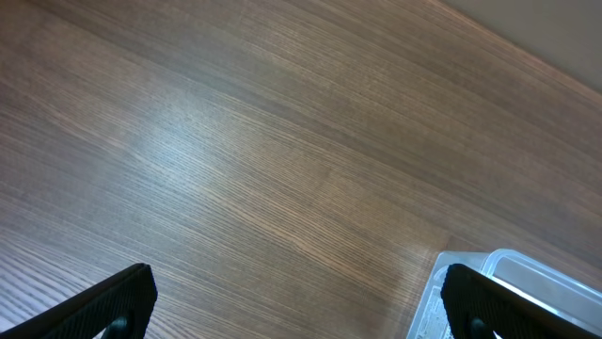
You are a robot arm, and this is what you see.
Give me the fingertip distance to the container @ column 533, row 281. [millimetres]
402 millimetres

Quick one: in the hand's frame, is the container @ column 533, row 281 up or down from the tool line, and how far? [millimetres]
208 millimetres down

